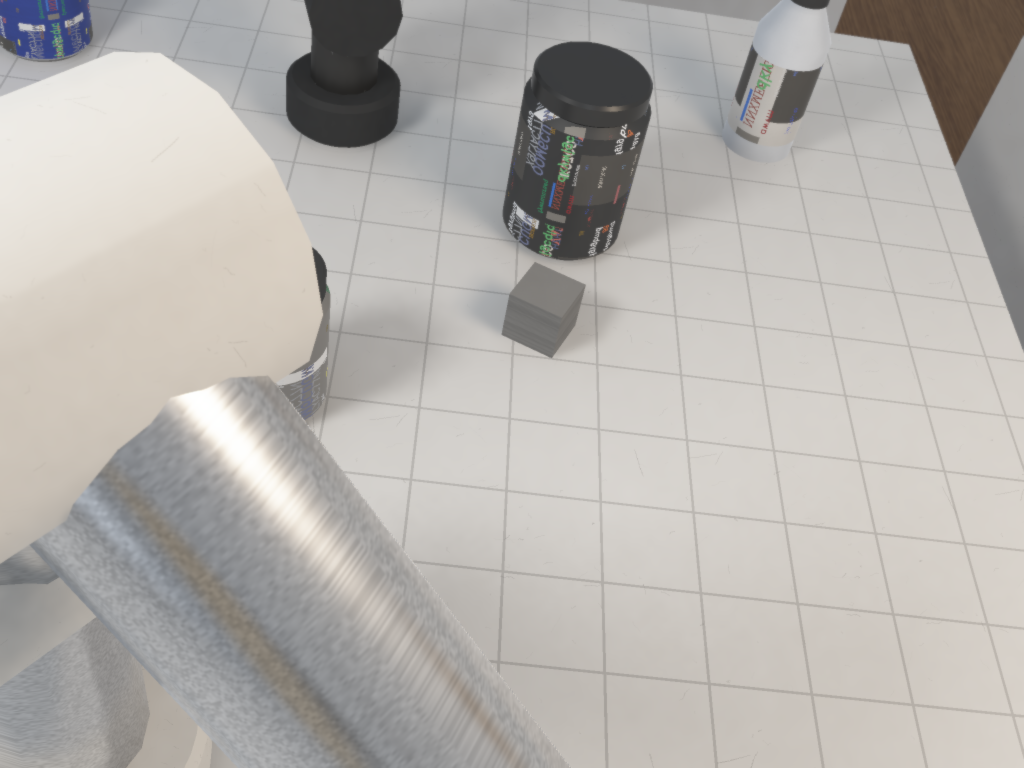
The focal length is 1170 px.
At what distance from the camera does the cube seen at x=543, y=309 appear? 68.7 centimeters
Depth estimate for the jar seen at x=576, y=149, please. 70.1 centimeters
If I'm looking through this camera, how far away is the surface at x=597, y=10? 99.9 centimeters
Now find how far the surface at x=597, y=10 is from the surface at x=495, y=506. 54.2 centimeters
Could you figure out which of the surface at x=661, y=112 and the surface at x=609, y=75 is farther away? the surface at x=661, y=112
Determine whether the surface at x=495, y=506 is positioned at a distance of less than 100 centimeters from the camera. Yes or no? yes
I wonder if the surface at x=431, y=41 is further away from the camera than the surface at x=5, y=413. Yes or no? yes
